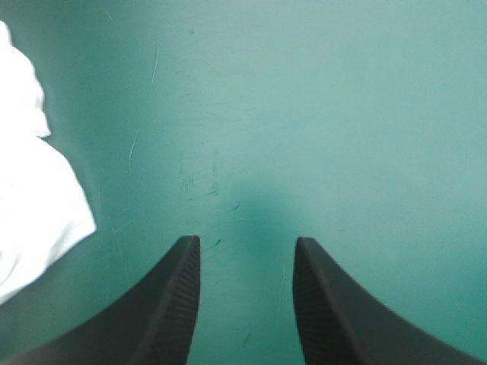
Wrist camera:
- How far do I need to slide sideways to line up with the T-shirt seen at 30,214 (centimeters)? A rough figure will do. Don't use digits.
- Left by seventeen centimetres.
